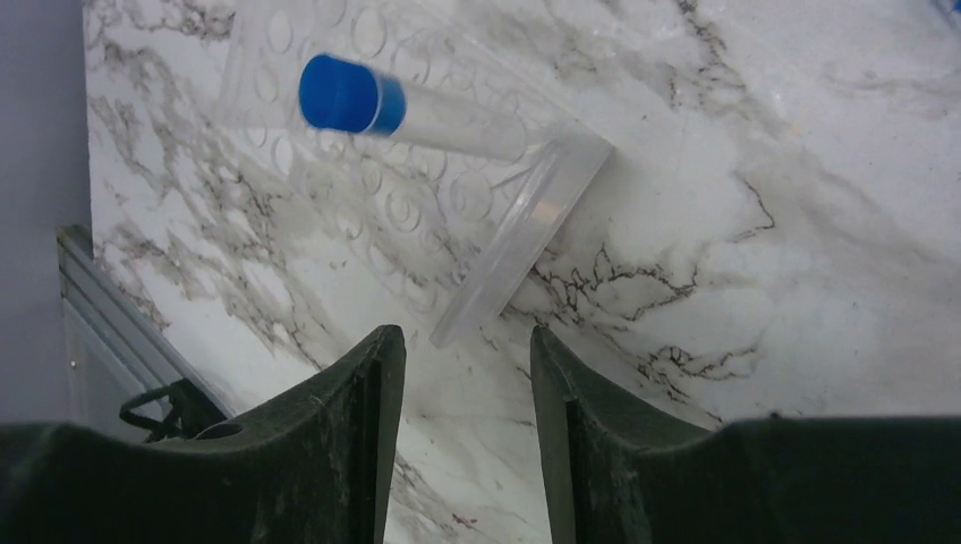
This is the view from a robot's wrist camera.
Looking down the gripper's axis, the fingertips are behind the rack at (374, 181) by 0.079 m.
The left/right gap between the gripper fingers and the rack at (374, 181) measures 0.039 m to the left.
